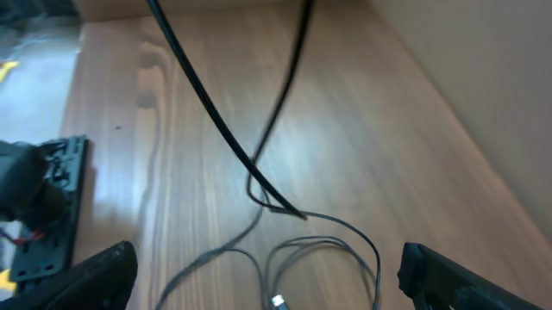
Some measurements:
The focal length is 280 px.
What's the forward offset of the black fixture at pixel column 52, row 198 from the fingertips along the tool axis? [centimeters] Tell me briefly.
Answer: Estimated 25.8 centimetres.
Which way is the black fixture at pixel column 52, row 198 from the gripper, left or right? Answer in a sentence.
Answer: That's left.
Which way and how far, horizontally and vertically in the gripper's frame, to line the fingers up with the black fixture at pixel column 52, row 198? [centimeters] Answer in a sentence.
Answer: You'd move 31.7 centimetres to the left and 15.0 centimetres down.
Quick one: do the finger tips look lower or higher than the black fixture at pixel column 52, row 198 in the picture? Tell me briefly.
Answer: The finger tips are lower in the picture.
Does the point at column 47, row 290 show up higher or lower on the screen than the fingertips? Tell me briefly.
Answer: In the image, the point at column 47, row 290 appears lower than the fingertips.
